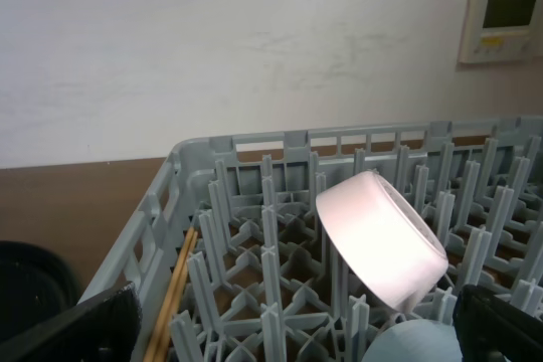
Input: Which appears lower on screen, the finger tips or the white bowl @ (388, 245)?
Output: The finger tips
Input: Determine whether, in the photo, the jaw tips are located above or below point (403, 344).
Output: Above
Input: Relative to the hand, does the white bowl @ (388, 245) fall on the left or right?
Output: Right
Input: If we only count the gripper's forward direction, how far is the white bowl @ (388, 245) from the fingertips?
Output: 110 millimetres
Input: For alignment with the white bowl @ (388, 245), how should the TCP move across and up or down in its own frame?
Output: Right by 64 millimetres / down by 60 millimetres
